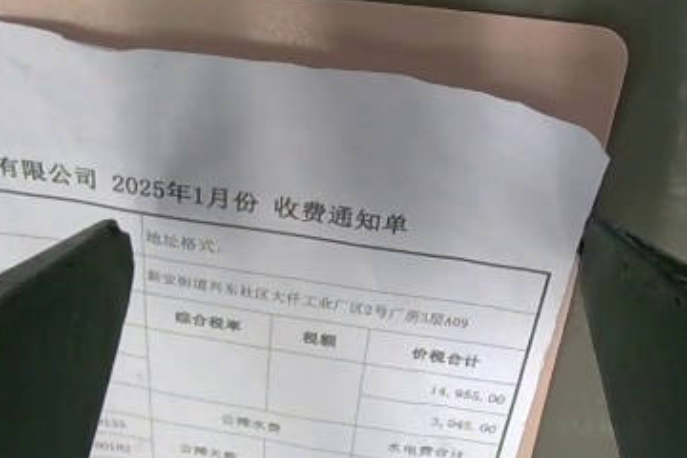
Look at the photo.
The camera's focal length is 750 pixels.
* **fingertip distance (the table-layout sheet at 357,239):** 0.8 cm
